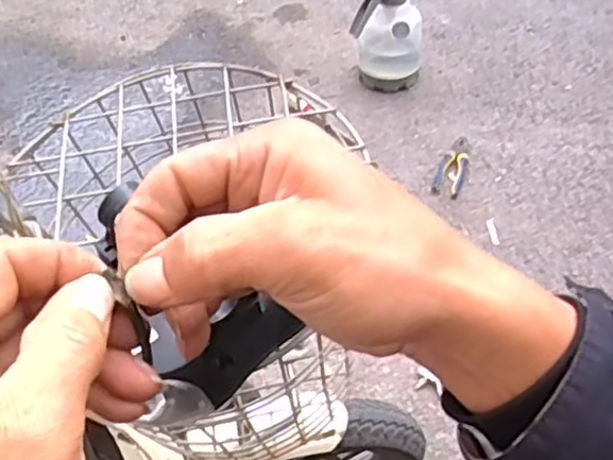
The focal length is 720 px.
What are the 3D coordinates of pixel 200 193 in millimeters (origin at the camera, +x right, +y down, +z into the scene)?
(-39, -13, 264)

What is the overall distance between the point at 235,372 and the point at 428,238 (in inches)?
5.91

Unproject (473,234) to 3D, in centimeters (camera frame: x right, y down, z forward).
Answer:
(33.5, 0.8, 145.6)

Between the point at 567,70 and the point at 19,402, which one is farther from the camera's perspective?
the point at 567,70

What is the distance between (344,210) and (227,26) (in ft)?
5.888

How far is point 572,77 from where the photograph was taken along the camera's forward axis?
1761 millimetres

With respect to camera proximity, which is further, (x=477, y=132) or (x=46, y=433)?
(x=477, y=132)

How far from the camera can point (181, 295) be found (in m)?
0.240

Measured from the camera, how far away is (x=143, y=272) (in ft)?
0.809

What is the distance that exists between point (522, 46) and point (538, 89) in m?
0.169

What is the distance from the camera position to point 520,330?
25.3 cm

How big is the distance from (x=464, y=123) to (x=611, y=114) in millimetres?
335

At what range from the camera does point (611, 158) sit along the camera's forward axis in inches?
62.01

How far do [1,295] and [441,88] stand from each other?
5.290ft

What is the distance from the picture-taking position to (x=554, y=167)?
5.089 ft

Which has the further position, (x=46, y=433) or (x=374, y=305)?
(x=374, y=305)

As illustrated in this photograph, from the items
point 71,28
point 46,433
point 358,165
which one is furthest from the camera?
point 71,28

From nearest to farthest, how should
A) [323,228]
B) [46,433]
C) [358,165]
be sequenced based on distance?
[46,433] < [323,228] < [358,165]

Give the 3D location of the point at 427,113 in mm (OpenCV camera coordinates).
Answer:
(283, -273, 1691)

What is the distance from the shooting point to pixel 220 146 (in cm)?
26.1

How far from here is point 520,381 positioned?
0.879 ft

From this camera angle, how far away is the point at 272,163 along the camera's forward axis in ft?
0.833

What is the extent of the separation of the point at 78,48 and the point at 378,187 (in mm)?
1783
